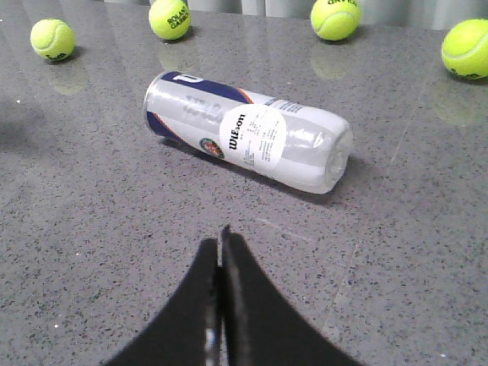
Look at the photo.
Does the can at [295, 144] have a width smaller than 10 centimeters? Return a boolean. true
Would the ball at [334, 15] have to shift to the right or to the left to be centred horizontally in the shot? left
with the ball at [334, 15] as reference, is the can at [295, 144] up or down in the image down
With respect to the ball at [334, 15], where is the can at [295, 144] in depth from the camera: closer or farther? closer
